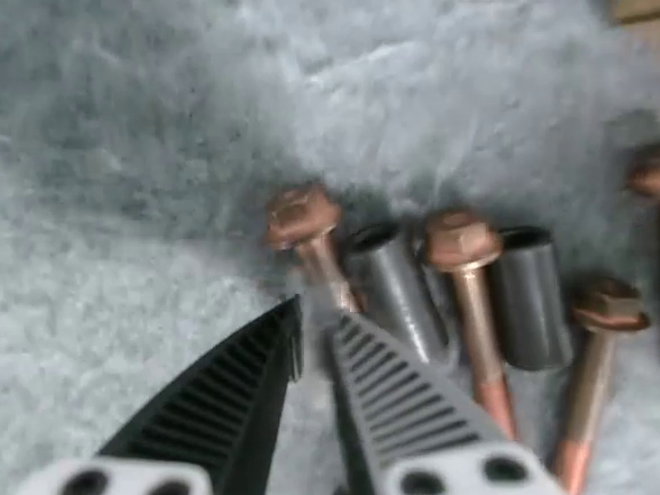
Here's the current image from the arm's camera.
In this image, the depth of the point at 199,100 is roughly 12.0 centimeters.
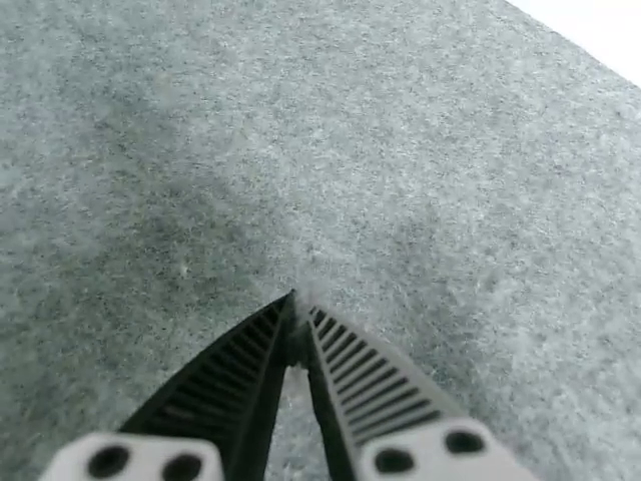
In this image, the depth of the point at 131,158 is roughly 22.0 centimeters.
